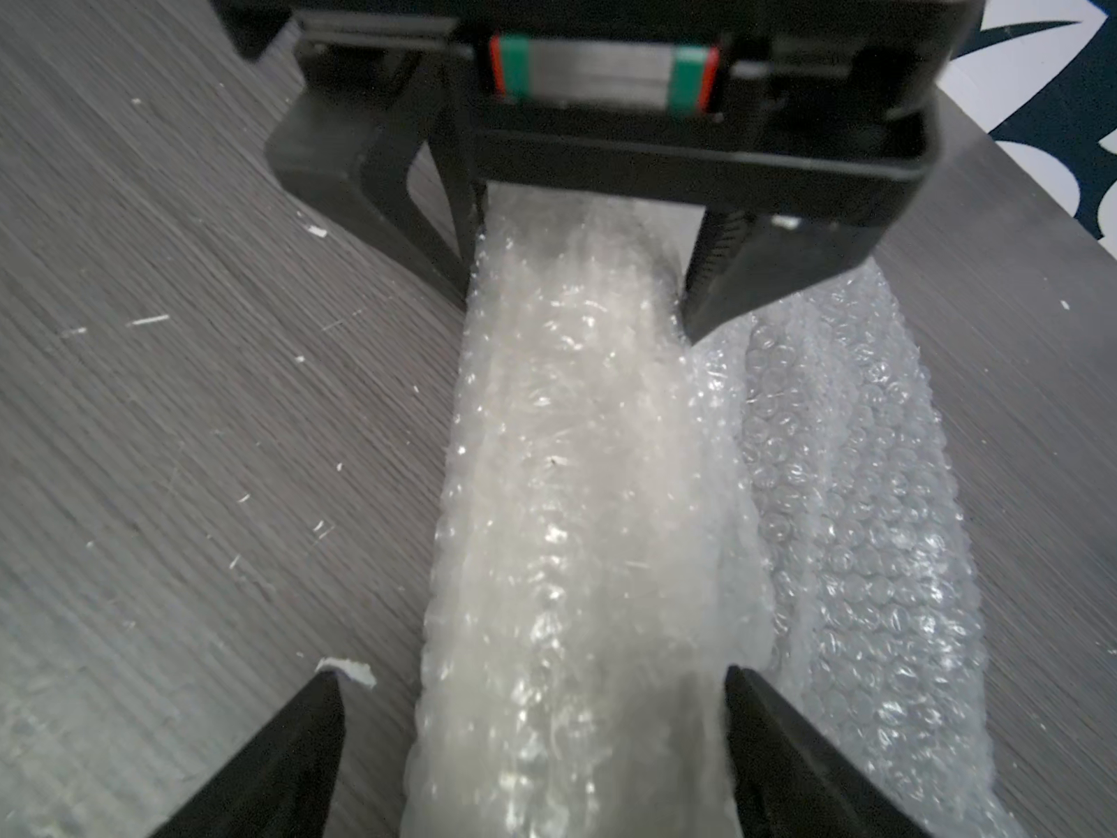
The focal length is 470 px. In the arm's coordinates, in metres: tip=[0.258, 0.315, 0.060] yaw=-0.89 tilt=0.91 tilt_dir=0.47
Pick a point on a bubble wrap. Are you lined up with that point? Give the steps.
Bubble wrap: pixel (634, 496)
Where the gripper would land if lowered straight down: (509, 678)
Offset right in the image ~ 0.019 m
Offset up in the image ~ 0.038 m
Image right, in the arm's axes = (cos(yaw), sin(yaw)) = (cos(-0.89), sin(-0.89)) = (0.629, -0.777)
Image up, in the arm's axes = (-sin(yaw), cos(yaw)) = (0.777, 0.629)
Move = offset right * image right + offset up * image up = 0.019 * (0.629, -0.777) + 0.038 * (0.777, 0.629) = (0.041, 0.009) m
Target = tip + move = (0.258, 0.315) + (0.041, 0.009) = (0.299, 0.324) m
Distance to move = sqrt(0.041**2 + 0.009**2) = 0.042 m
Lined up (within 0.02 m)? 0.042 >= 0.02, so no
